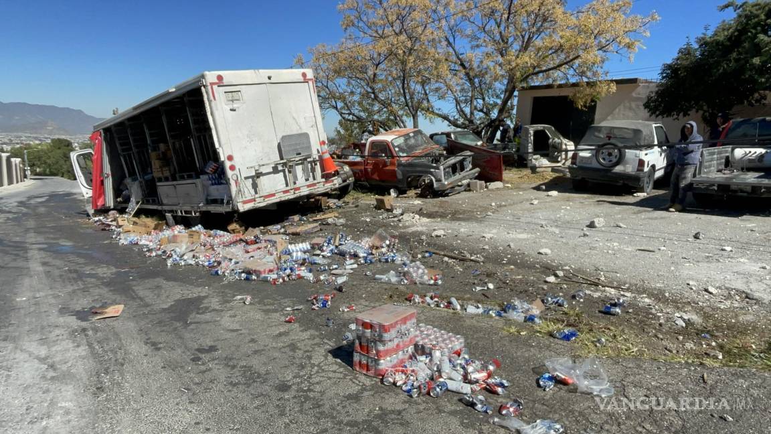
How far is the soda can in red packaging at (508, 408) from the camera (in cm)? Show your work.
Edges: (498, 413), (523, 402)
Physical span ~ 17.7 cm
Span in pixels = sqrt((523 - 498)**2 + (413 - 402)**2) = 27 px
Focal length ~ 470 px
Distance from the camera = focal length * physical span / span in pixels = 470 * 17.7 / 27 = 308.1 cm
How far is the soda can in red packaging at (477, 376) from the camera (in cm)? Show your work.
Edges: (466, 377), (490, 376)
Physical span ~ 17.2 cm
Span in pixels = sqrt((490 - 466)**2 + (377 - 376)**2) = 24 px
Distance from the camera = focal length * physical span / span in pixels = 470 * 17.2 / 24 = 336.8 cm
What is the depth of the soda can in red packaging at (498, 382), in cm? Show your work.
Edges: (488, 379), (509, 385)
Physical span ~ 16.1 cm
Span in pixels = sqrt((509 - 488)**2 + (385 - 379)**2) = 22 px
Distance from the camera = focal length * physical span / span in pixels = 470 * 16.1 / 22 = 344.0 cm
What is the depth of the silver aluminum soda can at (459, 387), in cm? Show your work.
Edges: (445, 383), (471, 389)
Physical span ~ 18.7 cm
Span in pixels = sqrt((471 - 445)**2 + (389 - 383)**2) = 27 px
Distance from the camera = focal length * physical span / span in pixels = 470 * 18.7 / 27 = 325.5 cm
